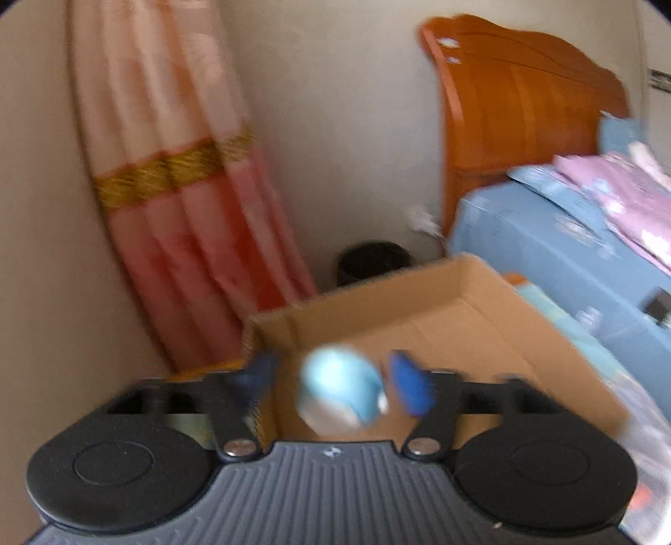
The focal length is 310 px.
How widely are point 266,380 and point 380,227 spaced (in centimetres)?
106.8

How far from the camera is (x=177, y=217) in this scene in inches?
18.44

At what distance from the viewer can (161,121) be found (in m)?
0.39

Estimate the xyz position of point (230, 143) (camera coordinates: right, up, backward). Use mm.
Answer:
(-173, 236, -476)

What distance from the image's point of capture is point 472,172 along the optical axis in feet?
2.94

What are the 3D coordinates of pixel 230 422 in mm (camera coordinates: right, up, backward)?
(-25, -35, -70)

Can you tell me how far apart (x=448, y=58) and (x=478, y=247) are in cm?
62.2

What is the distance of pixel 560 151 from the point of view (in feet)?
3.21

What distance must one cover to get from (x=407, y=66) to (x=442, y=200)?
0.54 meters

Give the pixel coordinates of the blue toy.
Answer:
(342, 387)

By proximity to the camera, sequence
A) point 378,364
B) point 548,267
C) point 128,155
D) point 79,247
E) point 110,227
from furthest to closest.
point 548,267 > point 110,227 > point 128,155 > point 79,247 > point 378,364

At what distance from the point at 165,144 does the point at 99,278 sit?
233 millimetres

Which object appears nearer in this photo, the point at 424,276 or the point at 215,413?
the point at 215,413

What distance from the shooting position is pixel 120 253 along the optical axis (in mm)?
448

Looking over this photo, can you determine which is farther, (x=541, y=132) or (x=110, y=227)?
(x=541, y=132)

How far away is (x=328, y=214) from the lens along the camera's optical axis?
103.0 cm

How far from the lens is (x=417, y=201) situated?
112.5 cm

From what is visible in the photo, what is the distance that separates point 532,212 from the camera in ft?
2.55
